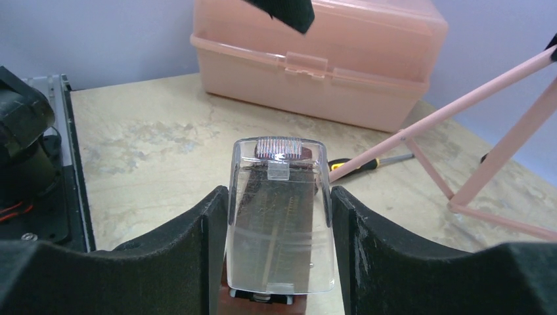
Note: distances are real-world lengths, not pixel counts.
The estimated distance from the spot at pixel column 199, row 30 to the spot at pixel column 386, row 262 is 51.1 centimeters.
The distance of the spot at pixel column 217, row 198 from the spot at pixel column 406, row 46 is about 42.9 centimeters.
Seen from the camera, the spot at pixel column 351, row 300 lies at a depth of 10.4 centimeters.
As the crow flies, the spot at pixel column 351, row 300 to the spot at pixel column 155, row 231 is 7.2 centimeters.
Given the spot at pixel column 199, row 30 and the spot at pixel column 386, row 262, the farther one from the lens is the spot at pixel column 199, row 30.
The spot at pixel column 406, row 46 sits 43.6 centimeters from the camera.
In terms of distance to the camera, between the spot at pixel column 155, row 231 and the spot at pixel column 217, row 198 the larger belongs to the spot at pixel column 217, row 198.
The scene depth at the spot at pixel column 85, row 147 is 43.1 centimeters.
